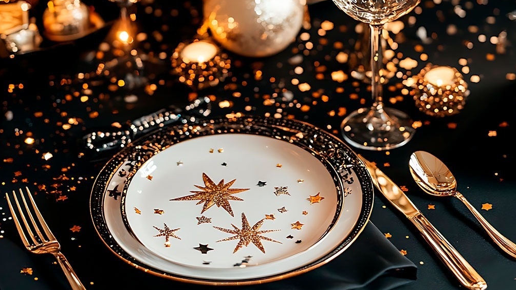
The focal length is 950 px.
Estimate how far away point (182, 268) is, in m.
0.823
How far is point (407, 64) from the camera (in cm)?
116.2
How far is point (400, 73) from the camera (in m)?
1.146
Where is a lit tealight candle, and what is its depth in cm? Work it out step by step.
Position in the image: (439, 90)
Edges: (407, 81), (465, 98)
Size in pixels = sqrt((465 - 407)**2 + (98 - 81)**2) = 60 px
Real size ~ 6.6 cm
Depth = focal length * real size / size in pixels = 950 * 6.6 / 60 = 104.5 cm
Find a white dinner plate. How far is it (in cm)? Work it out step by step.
Position in the image: (231, 200)
Edges: (92, 207), (371, 193)
Size in pixels = sqrt((371 - 92)**2 + (207 - 193)**2) = 279 px
Real size ~ 26.8 cm
Depth = focal length * real size / size in pixels = 950 * 26.8 / 279 = 91.3 cm
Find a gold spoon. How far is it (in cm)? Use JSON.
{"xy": [448, 187], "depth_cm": 92.9}
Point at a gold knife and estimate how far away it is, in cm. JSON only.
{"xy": [426, 230], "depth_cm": 87.9}
